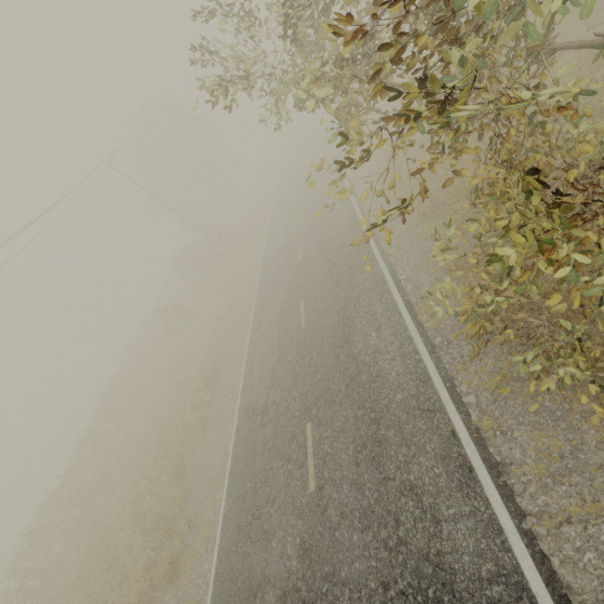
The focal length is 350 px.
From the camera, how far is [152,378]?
24.2 metres

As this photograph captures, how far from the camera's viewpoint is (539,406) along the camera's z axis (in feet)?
19.0

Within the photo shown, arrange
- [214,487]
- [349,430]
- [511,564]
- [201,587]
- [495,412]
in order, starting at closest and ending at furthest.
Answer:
[511,564], [495,412], [349,430], [201,587], [214,487]

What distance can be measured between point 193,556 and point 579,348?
11.0m

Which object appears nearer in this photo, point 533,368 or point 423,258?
point 533,368

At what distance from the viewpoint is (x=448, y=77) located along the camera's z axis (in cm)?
268

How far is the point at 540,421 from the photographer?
567cm

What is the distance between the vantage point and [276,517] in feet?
27.5

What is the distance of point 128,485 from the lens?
1618cm

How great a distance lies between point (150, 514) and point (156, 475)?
199 centimetres

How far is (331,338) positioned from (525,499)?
6519mm

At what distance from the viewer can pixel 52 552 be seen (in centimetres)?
1934

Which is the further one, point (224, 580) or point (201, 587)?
point (201, 587)

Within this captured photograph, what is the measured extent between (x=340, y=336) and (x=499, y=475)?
573cm

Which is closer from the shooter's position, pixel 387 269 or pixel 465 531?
pixel 465 531

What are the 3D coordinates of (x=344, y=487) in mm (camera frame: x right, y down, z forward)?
(887, 3872, 7434)

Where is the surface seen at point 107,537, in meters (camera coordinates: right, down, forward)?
(-7.83, 9.45, 14.63)

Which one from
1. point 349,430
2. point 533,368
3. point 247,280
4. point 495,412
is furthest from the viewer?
point 247,280

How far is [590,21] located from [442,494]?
51.1 ft

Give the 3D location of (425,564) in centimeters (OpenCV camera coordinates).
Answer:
(192, 407, 555)

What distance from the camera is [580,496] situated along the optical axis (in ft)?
15.8
